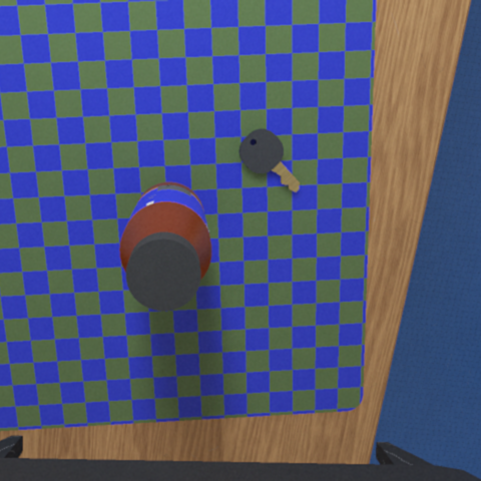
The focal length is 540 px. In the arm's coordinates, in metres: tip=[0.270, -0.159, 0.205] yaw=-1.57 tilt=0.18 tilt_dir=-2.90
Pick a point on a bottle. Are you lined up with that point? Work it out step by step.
Bottle: at (165, 247)
Where the gripper would land: (188, 260)
Gap right in the picture ~ -0.011 m
Gap up in the picture ~ 0.040 m
Picture right, in the arm's axes = (cos(yaw), sin(yaw)) = (cos(-1.57), sin(-1.57)) = (0.001, -1.000)
Picture up, in the arm's axes = (-sin(yaw), cos(yaw)) = (1.000, 0.001)
Move = gap right * picture right + gap up * picture up = -0.011 * (0.001, -1.000) + 0.040 * (1.000, 0.001) = (0.040, 0.011) m
Target = tip + move = (0.270, -0.159) + (0.040, 0.011) = (0.310, -0.148) m
Length of the move = sqrt(0.040**2 + 0.011**2) = 0.041 m
Lined up (within 0.02 m)? 0.041 >= 0.02, so no
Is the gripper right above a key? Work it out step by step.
Key: at (267, 156)
Where the gripper would land: (188, 260)
Gap right in the picture ~ 0.047 m
Gap up in the picture ~ 0.066 m
Picture right, in the arm's axes = (cos(yaw), sin(yaw)) = (cos(-1.57), sin(-1.57)) = (0.001, -1.000)
Picture up, in the arm's axes = (-sin(yaw), cos(yaw)) = (1.000, 0.001)
Move = gap right * picture right + gap up * picture up = 0.047 * (0.001, -1.000) + 0.066 * (1.000, 0.001) = (0.066, -0.047) m
Target = tip + move = (0.270, -0.159) + (0.066, -0.047) = (0.336, -0.206) m
Length of the move = sqrt(0.066**2 + (-0.047)**2) = 0.081 m
Lined up (within 0.02 m)? 0.081 >= 0.02, so no
